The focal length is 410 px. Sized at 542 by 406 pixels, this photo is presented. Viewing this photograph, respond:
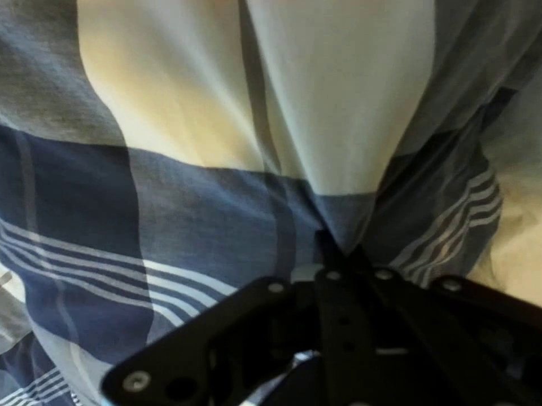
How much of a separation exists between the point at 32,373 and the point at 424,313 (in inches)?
25.98

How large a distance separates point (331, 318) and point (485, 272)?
0.280 metres

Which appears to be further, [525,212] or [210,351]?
[525,212]

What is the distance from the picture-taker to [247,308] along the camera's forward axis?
110 millimetres

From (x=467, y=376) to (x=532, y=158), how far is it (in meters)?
0.257

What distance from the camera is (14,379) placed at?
60.7 centimetres

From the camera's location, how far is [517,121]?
0.923 feet

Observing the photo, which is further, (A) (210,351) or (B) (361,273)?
(B) (361,273)

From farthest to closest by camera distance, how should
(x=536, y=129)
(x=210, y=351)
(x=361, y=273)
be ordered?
1. (x=536, y=129)
2. (x=361, y=273)
3. (x=210, y=351)

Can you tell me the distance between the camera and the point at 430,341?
0.091 metres

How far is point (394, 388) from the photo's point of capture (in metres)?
0.084

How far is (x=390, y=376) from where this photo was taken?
88 millimetres

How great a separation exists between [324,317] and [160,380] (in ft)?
0.131

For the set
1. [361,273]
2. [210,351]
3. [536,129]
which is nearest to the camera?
[210,351]

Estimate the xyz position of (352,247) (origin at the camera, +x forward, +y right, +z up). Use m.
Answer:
(0.149, 0.029, -0.016)

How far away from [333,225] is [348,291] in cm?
3.8

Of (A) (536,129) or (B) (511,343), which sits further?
(A) (536,129)

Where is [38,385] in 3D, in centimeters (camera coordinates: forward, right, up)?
(60.0, -34.2, -26.9)

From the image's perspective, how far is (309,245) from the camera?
0.168m

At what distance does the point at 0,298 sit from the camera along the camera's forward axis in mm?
510

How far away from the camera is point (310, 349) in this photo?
0.410ft

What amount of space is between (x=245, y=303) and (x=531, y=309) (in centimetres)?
7.6

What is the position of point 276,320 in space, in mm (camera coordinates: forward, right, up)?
(116, 1, -33)
